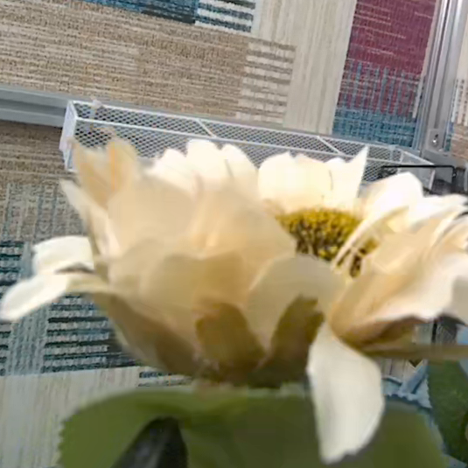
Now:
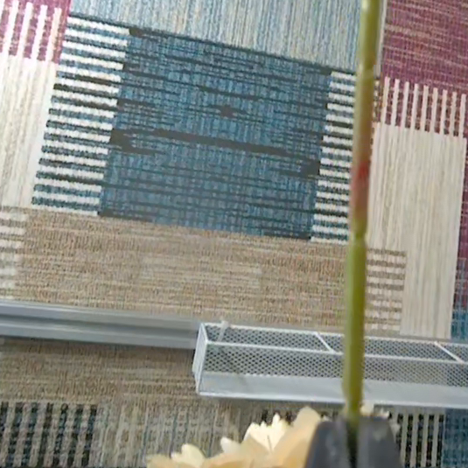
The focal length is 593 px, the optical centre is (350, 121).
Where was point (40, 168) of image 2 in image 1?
out of view
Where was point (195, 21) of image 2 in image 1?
out of view
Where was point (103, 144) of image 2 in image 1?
out of view
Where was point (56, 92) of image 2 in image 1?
out of view
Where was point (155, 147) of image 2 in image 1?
out of view
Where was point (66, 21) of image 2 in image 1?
out of view
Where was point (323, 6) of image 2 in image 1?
out of view
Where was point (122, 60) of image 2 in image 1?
out of view
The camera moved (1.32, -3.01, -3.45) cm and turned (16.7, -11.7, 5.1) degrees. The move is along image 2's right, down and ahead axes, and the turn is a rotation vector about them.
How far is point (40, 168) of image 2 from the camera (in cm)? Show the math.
Match in image 1: out of view, so can't triangulate
Depth: about 66.6 cm
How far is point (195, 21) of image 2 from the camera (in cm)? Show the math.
Match in image 1: out of view, so can't triangulate
Depth: about 73.9 cm
